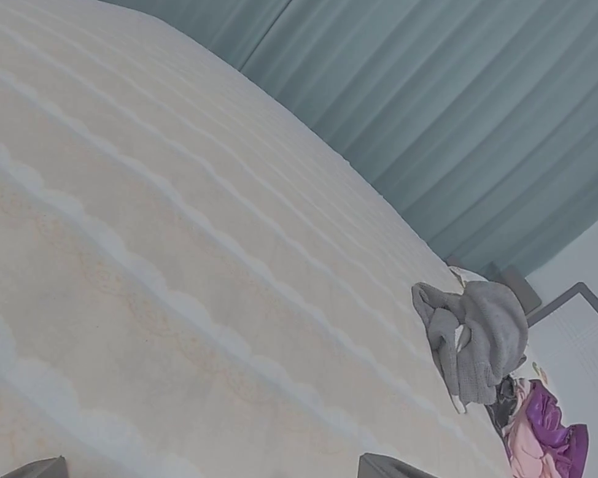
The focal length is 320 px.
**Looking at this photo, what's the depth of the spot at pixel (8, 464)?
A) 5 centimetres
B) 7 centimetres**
A

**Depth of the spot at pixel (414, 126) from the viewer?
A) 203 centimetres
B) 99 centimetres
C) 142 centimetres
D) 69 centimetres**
C

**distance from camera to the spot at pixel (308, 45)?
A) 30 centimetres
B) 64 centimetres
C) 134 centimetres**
C

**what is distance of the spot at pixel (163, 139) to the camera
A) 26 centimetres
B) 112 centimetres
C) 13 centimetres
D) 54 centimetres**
A

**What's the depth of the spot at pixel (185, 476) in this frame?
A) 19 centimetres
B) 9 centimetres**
B

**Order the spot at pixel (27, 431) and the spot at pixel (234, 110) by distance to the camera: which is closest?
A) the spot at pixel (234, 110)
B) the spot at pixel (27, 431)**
B

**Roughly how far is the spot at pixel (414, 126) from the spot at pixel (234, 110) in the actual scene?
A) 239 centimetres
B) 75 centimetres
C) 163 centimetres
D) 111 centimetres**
D

